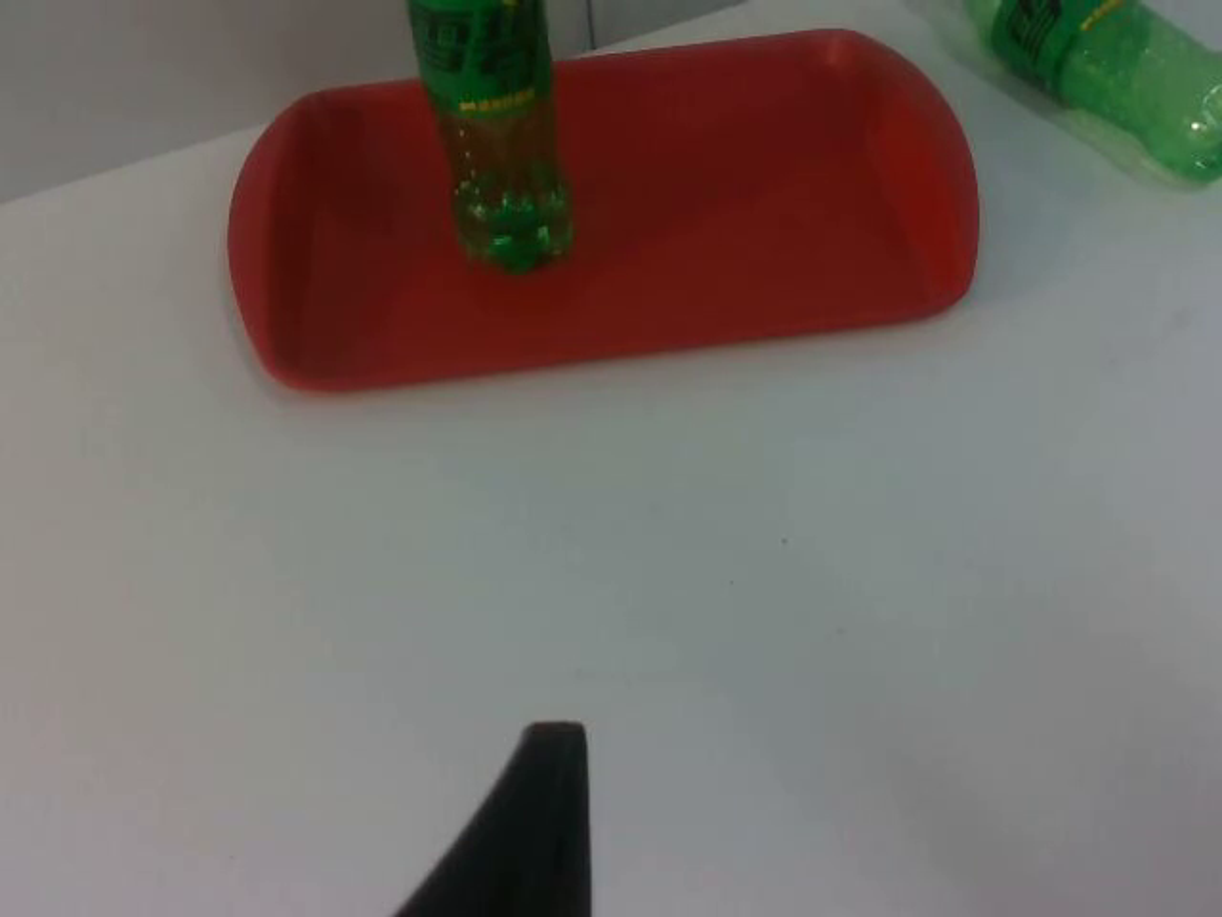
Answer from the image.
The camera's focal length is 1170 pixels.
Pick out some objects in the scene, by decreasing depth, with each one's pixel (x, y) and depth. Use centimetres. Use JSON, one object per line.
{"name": "red tray", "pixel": [802, 182], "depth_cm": 64.8}
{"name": "green plastic bottle", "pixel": [1121, 62], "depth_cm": 62.7}
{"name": "green plastic bottle", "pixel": [485, 65], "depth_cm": 51.9}

